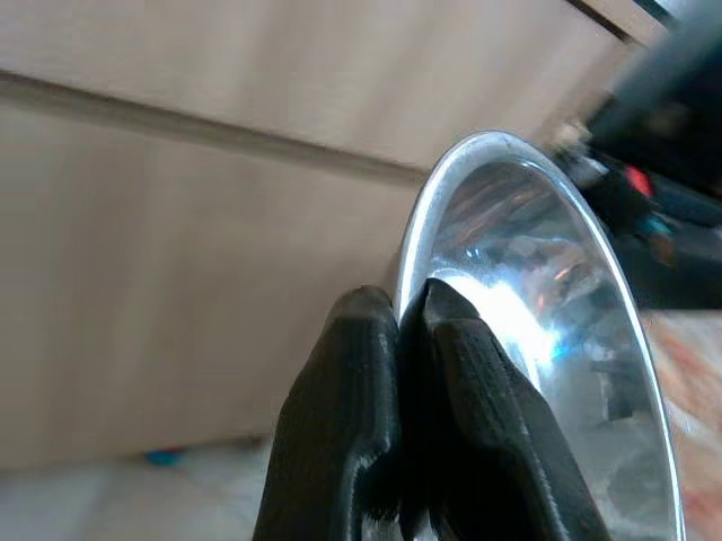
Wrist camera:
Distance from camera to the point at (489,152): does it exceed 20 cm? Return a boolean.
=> false
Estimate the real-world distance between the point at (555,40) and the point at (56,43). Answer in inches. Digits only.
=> 12.6
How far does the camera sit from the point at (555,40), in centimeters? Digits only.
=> 33.9
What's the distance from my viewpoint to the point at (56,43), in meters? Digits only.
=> 0.227
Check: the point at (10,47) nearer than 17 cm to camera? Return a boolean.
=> false
